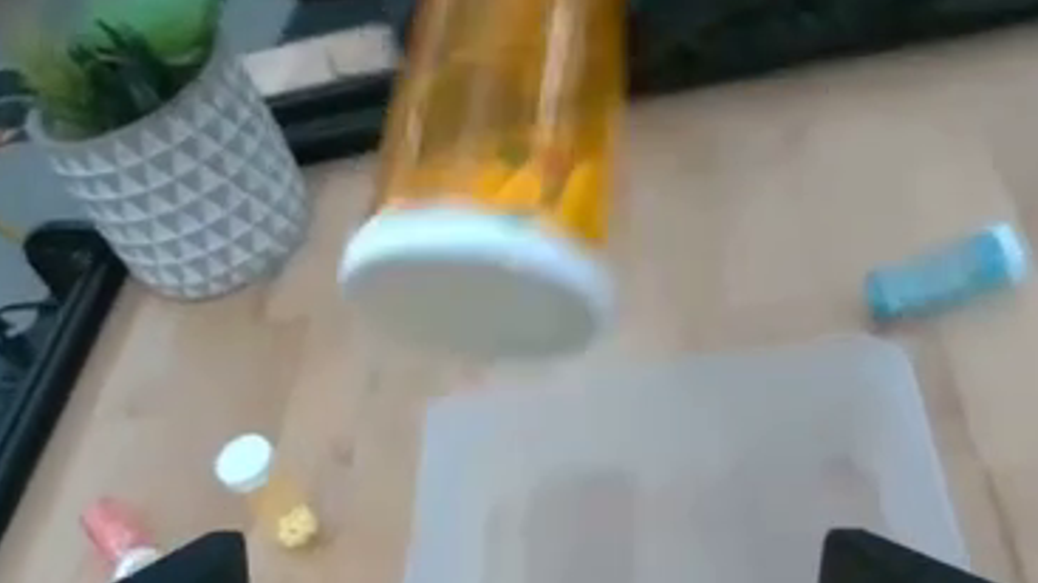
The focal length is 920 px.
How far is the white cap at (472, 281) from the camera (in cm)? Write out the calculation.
True span ≈ 4.2 cm
Edge pixels: (340, 281), (609, 281)
Span in the image = 609 - 340 = 269 px
Depth = focal length · true span / span in the image = 920 · 4.2 / 269 = 14.4 cm
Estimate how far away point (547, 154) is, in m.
0.138
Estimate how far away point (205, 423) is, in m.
0.516
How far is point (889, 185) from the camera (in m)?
0.476
